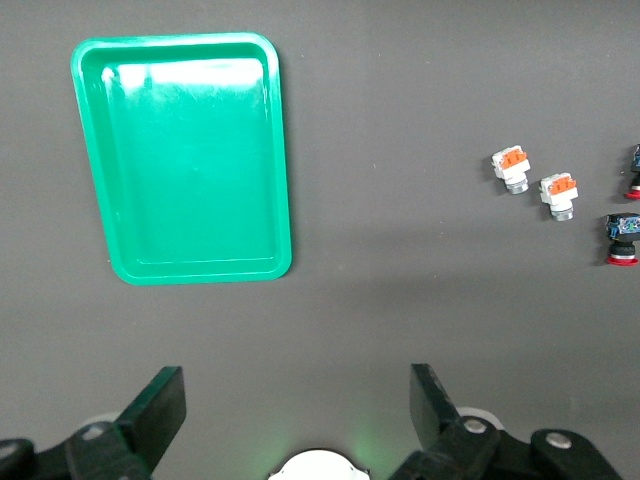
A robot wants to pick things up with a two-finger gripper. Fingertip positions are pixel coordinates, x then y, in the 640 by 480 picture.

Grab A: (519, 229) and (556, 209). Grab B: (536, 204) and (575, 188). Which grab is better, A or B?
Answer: B

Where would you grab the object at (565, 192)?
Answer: [[532, 207], [579, 191]]

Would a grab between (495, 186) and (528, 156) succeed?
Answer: Yes

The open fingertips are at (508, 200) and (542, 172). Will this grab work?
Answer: No

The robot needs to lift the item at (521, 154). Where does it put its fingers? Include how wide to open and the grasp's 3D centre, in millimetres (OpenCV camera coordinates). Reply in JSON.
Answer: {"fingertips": [[492, 186], [524, 144]], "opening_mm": 71, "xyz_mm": [264, -112, 548]}

